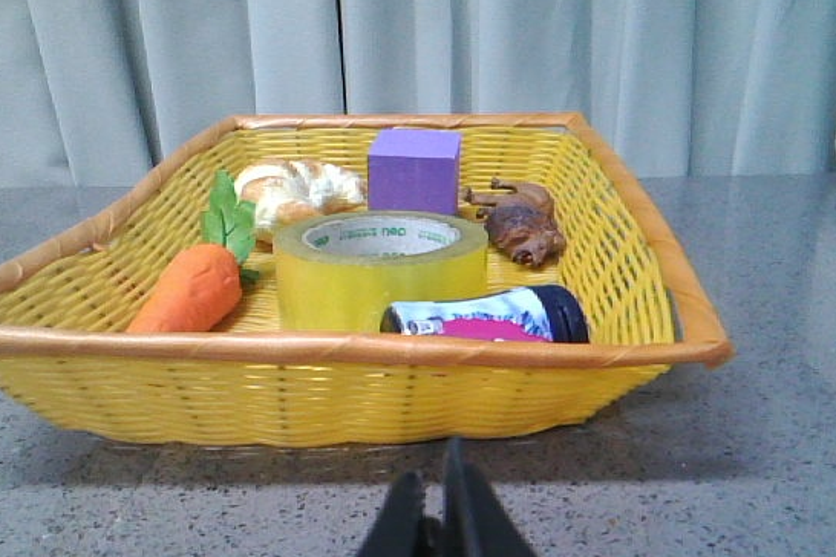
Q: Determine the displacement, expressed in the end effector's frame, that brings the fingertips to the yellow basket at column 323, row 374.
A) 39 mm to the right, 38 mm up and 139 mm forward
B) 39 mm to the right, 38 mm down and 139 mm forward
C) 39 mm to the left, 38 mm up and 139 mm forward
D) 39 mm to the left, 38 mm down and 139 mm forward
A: D)
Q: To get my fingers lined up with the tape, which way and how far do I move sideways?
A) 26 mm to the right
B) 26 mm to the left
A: B)
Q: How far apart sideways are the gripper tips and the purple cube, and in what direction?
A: 15 mm to the left.
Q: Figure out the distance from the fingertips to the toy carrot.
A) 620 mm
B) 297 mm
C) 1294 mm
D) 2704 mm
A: B)
